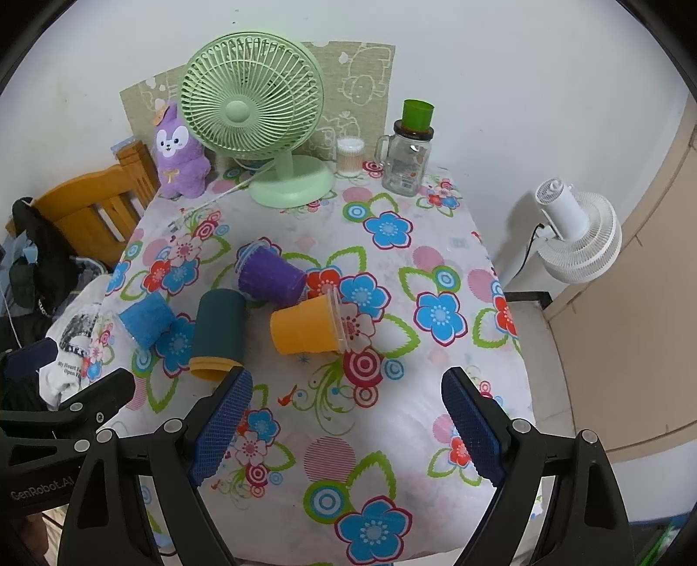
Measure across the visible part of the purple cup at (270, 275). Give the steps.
Actual span ≈ 6.2 cm
Edge pixels: (258, 299), (281, 257)
Apparent span = √((281 − 258)² + (299 − 257)²) = 48 px
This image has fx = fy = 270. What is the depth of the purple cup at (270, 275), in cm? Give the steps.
Depth = focal length × actual span ÷ apparent span = 270 × 6.2 ÷ 48 = 34.9 cm
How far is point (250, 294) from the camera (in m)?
0.338
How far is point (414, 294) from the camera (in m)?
0.378
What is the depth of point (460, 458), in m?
0.260
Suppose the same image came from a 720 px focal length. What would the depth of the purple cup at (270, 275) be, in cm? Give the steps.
Depth = focal length × actual span ÷ apparent span = 720 × 6.2 ÷ 48 = 93.0 cm
